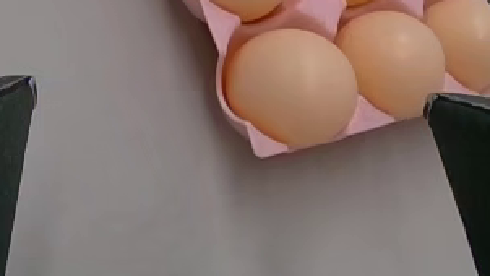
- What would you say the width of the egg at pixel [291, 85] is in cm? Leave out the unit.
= 4.2
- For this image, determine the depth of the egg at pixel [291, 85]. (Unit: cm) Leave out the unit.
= 20.1
